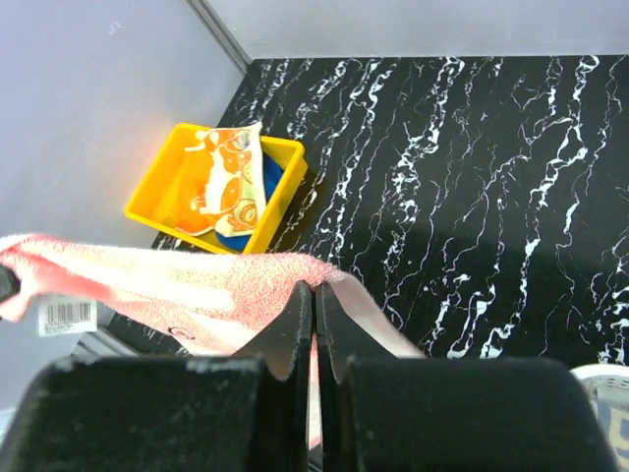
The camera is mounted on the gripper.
Tell me how far into the scene the blue towel at pixel (270, 182) sits, measured from the camera. I need it in centimetres. Round it. Digits only.
73
How far does point (547, 355) lie from the point of view of this shot? I need it in centimetres. Round it. Digits only.
47
Estimate the distance from the camera to point (239, 244). I need it in centimetres. Round it. Digits only.
71
how far behind point (198, 324), depth-wise, is point (571, 131)? I need it in centimetres. Round it. Digits only.
38
How long would a straight line from the blue towel at pixel (270, 182) to point (571, 131) be? I need it in centimetres. Round it. Digits only.
50
At what distance from the camera does point (120, 113) appear? I need it in centimetres. Round it. Digits only.
78
Can you tell how far point (63, 197) is from the camera? I need it in centimetres. Round it. Digits only.
74
